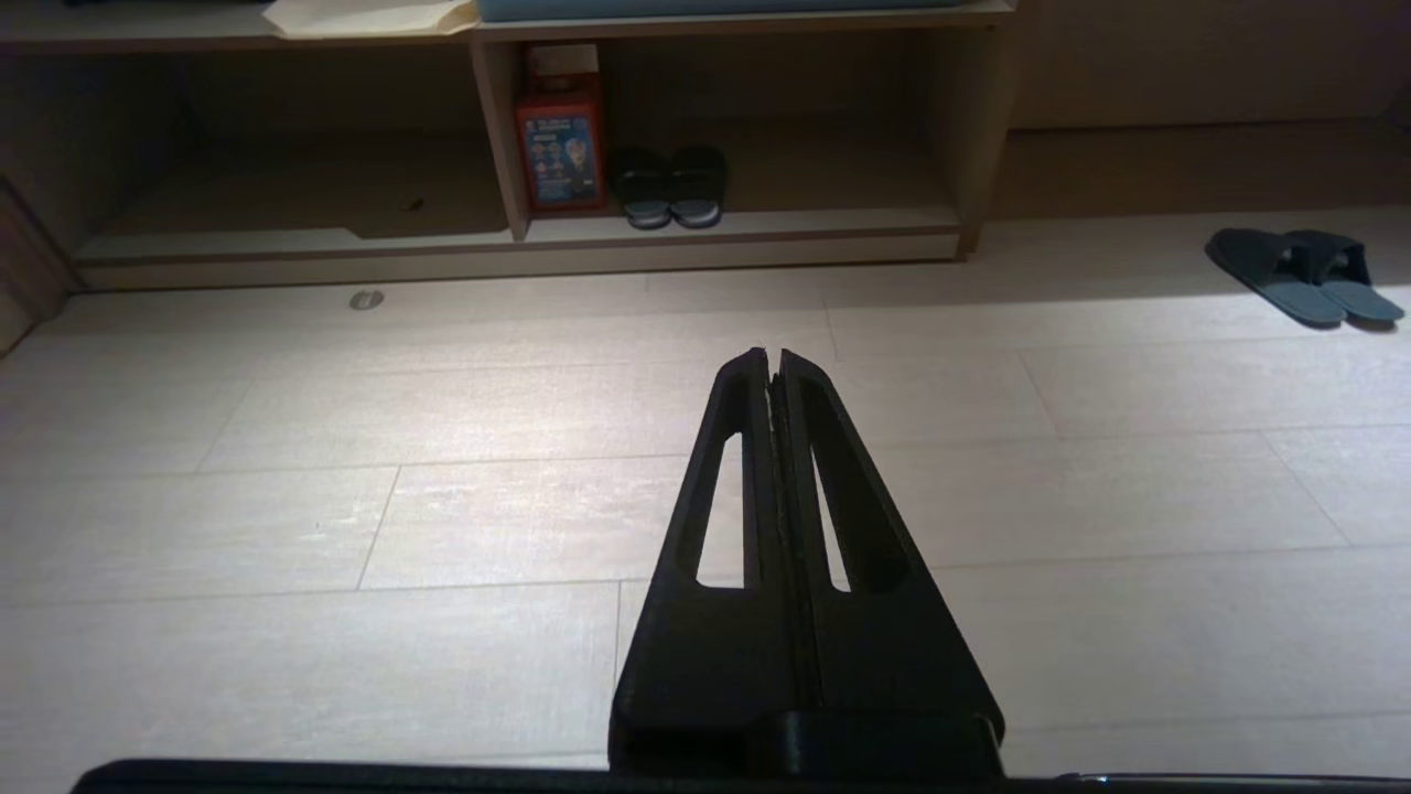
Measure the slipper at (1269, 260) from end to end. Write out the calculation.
Actual span ≈ 24.6 cm
Endpoints: (1225, 229), (1345, 314)
Apparent span = √((1345 − 1225)² + (314 − 229)²) = 147 px
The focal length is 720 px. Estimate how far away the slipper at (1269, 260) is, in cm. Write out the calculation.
Depth = focal length × actual span / apparent span = 720 × 24.6 / 147 = 120.5 cm
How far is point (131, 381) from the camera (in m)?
1.13
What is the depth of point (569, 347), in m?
1.17
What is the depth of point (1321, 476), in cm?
95.4
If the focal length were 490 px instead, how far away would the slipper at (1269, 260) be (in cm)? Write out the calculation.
Depth = focal length × actual span / apparent span = 490 × 24.6 / 147 = 82.0 cm
